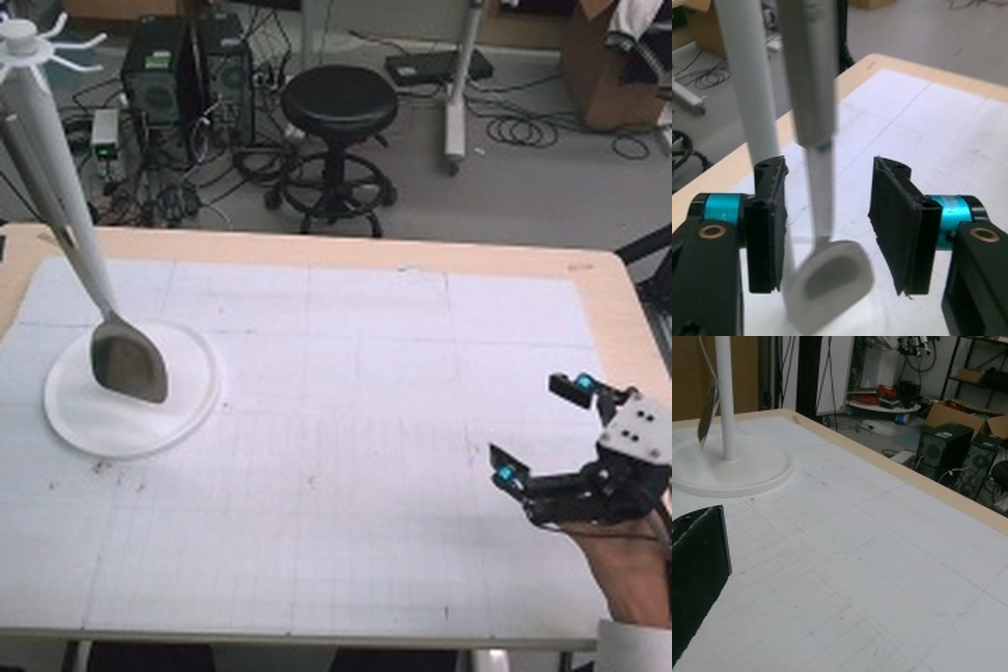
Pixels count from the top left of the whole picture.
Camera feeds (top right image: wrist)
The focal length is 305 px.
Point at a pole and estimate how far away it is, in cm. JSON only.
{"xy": [746, 77], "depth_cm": 14.2}
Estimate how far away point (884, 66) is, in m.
0.813
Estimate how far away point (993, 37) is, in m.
2.334
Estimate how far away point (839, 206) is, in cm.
47.8
